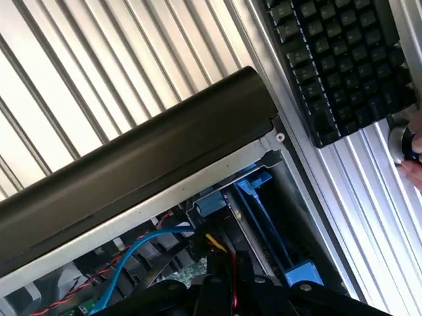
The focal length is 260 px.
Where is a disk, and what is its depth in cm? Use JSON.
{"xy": [247, 227], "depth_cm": 17.8}
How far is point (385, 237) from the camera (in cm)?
35.7
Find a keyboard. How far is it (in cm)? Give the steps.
Position in the image: (343, 59)
Edges: (287, 75), (398, 38)
Apparent size = √((398 − 287)² + (75 − 38)²) = 117 px
Real size ≈ 12.5 cm
Depth = focal length × real size ÷ apparent size = 260 × 12.5 ÷ 117 = 27.8 cm
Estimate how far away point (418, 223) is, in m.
0.358
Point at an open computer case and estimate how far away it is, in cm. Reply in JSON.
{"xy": [133, 171], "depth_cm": 14.3}
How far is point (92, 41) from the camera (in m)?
0.290
